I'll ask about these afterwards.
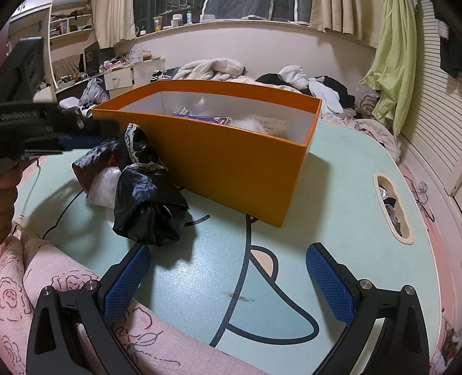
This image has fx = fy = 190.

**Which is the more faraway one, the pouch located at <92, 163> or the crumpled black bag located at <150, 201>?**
the pouch

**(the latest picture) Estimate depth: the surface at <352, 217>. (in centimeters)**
13.3 centimetres

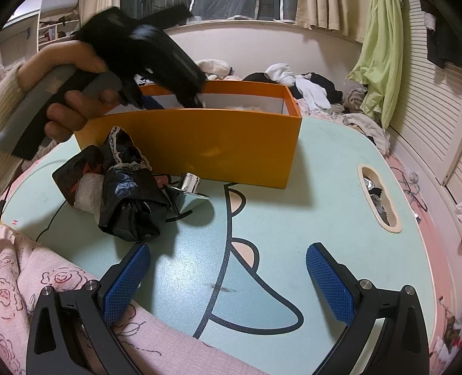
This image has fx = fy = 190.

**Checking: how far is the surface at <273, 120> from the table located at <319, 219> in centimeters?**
8.1 centimetres

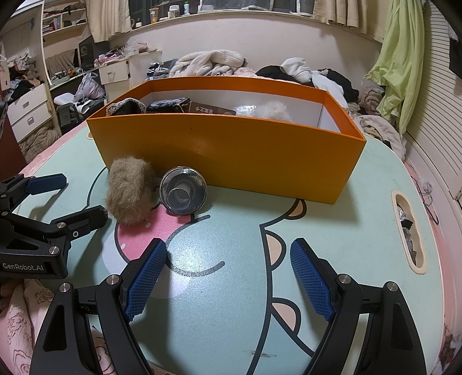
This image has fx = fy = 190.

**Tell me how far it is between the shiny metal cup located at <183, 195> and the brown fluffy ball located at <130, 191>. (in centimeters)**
3.8 centimetres

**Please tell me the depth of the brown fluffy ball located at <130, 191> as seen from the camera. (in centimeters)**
11.3 centimetres

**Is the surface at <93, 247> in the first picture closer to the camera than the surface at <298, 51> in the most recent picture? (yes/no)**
yes

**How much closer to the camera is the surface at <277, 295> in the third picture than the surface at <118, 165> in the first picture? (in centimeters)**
2.5 centimetres

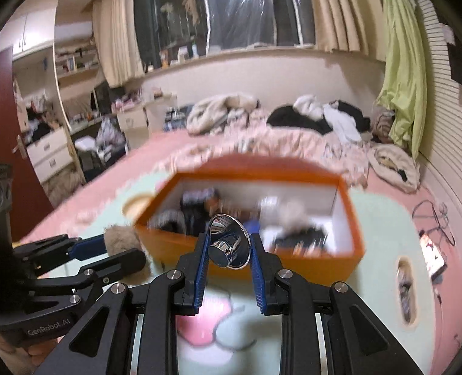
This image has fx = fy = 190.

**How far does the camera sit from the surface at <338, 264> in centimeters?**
13.0 centimetres

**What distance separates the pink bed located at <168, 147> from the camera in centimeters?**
107.3 centimetres

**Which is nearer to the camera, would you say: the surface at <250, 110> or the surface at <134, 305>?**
the surface at <134, 305>

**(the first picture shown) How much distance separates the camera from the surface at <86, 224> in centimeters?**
12.3 centimetres

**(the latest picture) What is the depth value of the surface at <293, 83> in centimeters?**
112.7 centimetres

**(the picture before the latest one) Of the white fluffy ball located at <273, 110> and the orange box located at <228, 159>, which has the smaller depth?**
the orange box

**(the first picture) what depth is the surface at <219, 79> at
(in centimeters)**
109.9 centimetres

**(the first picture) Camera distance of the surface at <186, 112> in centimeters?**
24.6 centimetres

